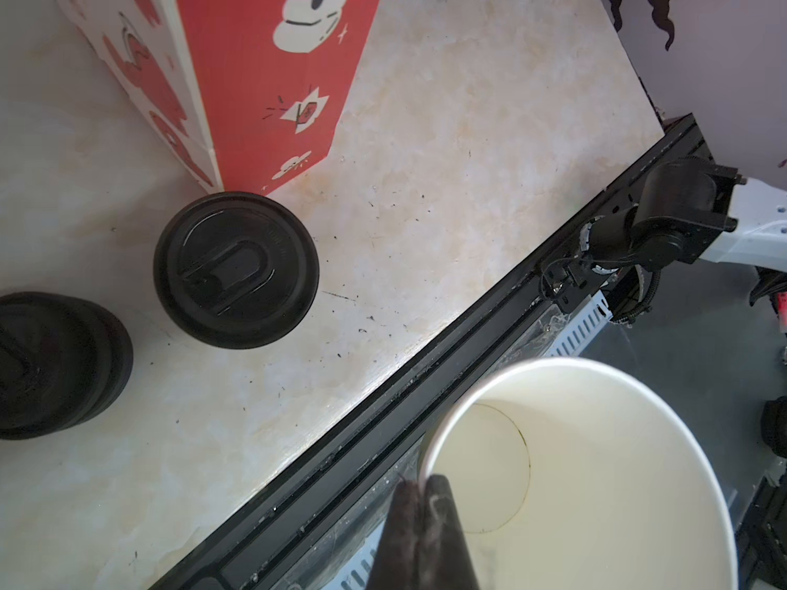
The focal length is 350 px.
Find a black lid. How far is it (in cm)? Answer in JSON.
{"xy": [234, 264], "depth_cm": 19.8}
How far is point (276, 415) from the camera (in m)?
0.311
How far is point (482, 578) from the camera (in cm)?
14.7
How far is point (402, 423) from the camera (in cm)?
35.2
